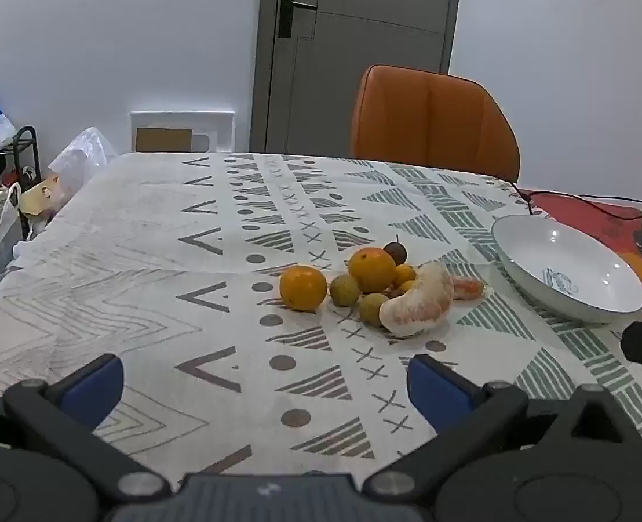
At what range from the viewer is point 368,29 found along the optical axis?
1681 millimetres

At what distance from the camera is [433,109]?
3.270 feet

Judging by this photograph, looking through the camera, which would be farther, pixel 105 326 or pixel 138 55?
pixel 138 55

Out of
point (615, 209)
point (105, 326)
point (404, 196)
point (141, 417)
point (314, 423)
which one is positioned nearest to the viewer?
point (141, 417)

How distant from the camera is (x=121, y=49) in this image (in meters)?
1.511

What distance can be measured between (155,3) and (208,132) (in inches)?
24.43

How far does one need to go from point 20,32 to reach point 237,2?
38.34 inches

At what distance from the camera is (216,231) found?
0.429 metres

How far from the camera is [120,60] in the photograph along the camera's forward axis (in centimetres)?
153.1

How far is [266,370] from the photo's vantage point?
0.940ft

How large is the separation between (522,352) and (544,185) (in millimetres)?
1152

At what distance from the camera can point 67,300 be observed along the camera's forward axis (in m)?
0.309

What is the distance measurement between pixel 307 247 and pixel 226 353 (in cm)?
17.5

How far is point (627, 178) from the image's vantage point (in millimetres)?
932

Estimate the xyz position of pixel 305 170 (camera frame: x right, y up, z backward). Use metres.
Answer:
(-0.022, 0.135, -0.638)

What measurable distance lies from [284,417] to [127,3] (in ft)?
5.918

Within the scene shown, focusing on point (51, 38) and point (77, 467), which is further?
point (51, 38)

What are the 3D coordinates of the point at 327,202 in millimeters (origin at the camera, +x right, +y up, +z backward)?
(9, 73, -537)

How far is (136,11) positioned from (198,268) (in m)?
1.613

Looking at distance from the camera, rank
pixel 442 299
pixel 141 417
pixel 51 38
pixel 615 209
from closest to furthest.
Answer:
1. pixel 141 417
2. pixel 442 299
3. pixel 615 209
4. pixel 51 38

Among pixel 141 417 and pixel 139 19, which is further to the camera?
pixel 139 19

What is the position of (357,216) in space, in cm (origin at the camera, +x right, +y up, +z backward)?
(4.4, 5.3, -51.6)

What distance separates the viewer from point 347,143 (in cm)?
192.5
